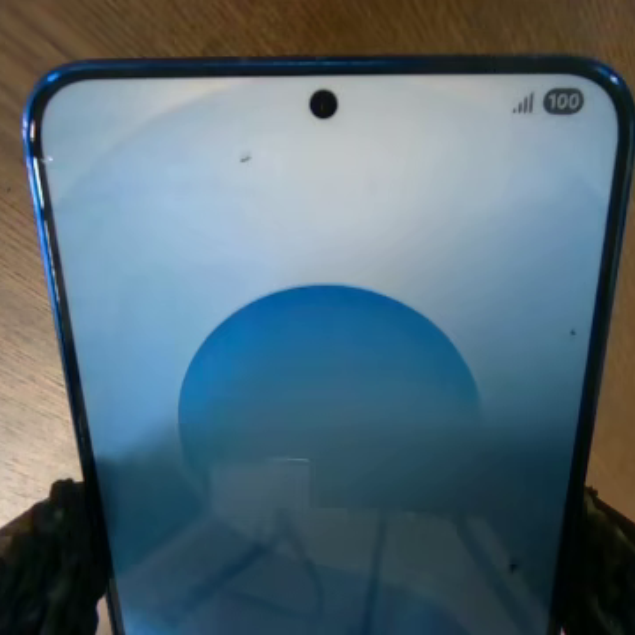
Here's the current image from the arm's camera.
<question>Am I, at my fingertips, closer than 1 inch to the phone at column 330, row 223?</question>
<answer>nope</answer>
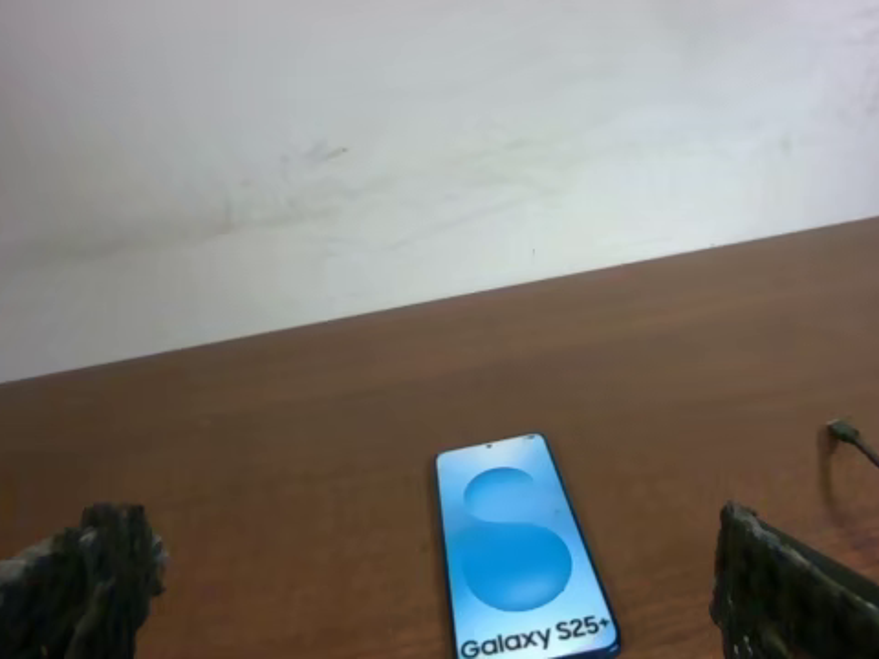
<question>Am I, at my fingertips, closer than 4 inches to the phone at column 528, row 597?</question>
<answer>nope</answer>
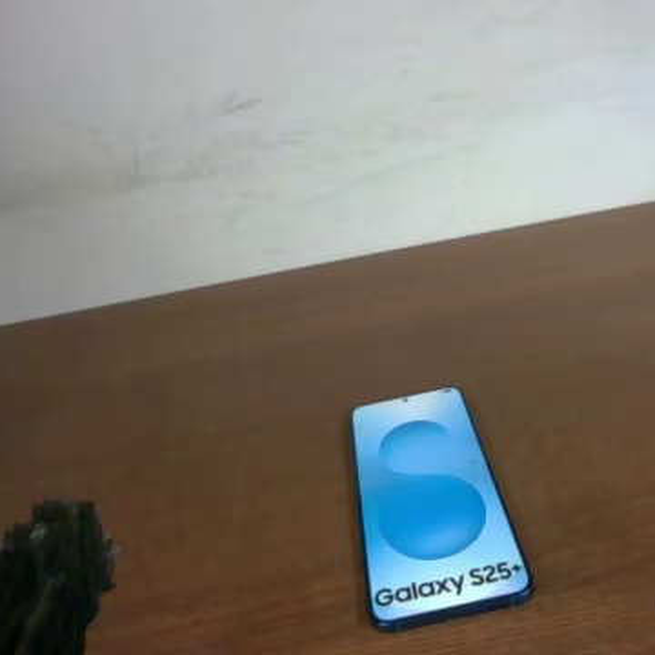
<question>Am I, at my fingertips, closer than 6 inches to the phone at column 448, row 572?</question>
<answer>nope</answer>
